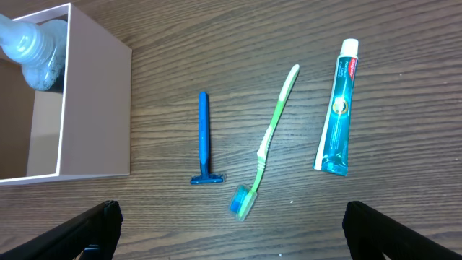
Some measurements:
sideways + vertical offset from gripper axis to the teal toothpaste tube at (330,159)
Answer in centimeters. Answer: Right: 10.5 cm, then down: 5.9 cm.
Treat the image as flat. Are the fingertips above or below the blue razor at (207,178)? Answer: Below.
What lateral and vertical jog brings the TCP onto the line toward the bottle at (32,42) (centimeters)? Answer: Left: 19.0 cm, then up: 5.4 cm.
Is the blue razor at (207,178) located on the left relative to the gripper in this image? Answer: Yes.
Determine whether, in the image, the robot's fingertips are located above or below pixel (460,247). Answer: Above.
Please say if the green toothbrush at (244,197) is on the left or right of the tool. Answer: Right.
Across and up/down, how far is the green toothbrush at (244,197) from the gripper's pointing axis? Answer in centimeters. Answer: Right: 1.6 cm, then down: 10.4 cm.
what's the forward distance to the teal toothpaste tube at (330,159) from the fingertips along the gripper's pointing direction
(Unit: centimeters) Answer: About 13.6 cm.
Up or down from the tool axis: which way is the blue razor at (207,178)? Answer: Down.
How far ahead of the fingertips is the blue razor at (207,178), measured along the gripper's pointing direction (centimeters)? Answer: About 15.2 cm.
